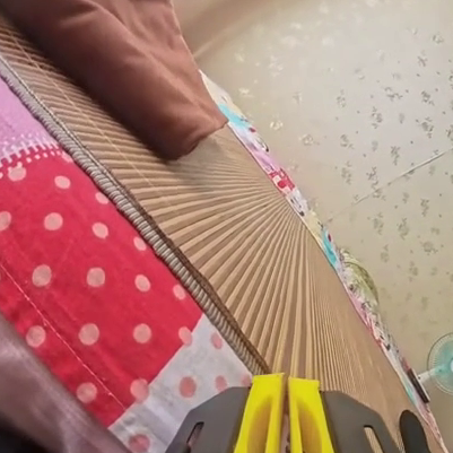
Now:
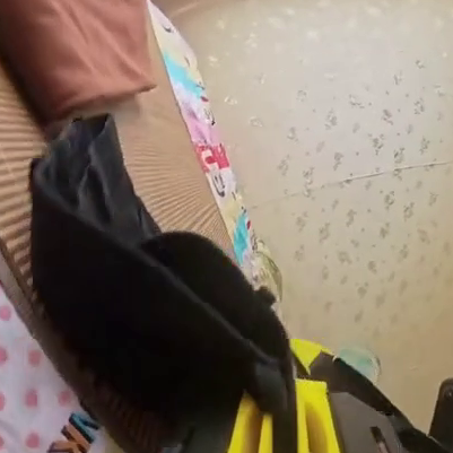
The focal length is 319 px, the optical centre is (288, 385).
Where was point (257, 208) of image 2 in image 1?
[332, 220]
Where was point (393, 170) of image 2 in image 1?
[451, 148]
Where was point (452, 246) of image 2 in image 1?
out of view
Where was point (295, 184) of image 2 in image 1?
[363, 188]
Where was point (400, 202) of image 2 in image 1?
out of view
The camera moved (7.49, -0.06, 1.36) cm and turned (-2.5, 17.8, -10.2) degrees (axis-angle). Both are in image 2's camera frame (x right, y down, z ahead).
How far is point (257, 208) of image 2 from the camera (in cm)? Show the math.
Match in image 1: (332, 220)
Lens distortion: too large to triangulate
Estimated depth: about 148.3 cm
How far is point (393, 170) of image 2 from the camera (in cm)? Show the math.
Match in image 1: (451, 148)
Lens distortion: too large to triangulate
Estimated depth: about 137.7 cm
